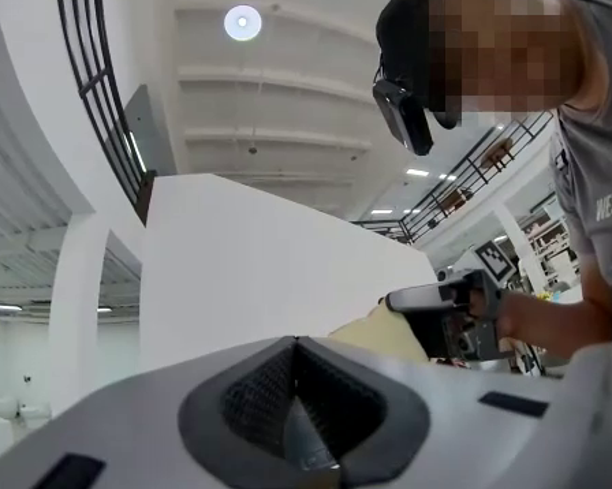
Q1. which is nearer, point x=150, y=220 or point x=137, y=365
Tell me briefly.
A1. Should be point x=150, y=220.

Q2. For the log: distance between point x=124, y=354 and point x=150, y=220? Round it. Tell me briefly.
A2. Approximately 3.4 m.

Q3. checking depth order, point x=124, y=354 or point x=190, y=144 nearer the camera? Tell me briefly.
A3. Closer: point x=124, y=354

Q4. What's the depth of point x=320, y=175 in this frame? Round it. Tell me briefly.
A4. About 6.9 m.

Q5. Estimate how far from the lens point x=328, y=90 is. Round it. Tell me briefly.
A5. Around 4.3 m.

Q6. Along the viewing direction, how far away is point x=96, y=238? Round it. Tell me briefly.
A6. 1.0 m from the camera.

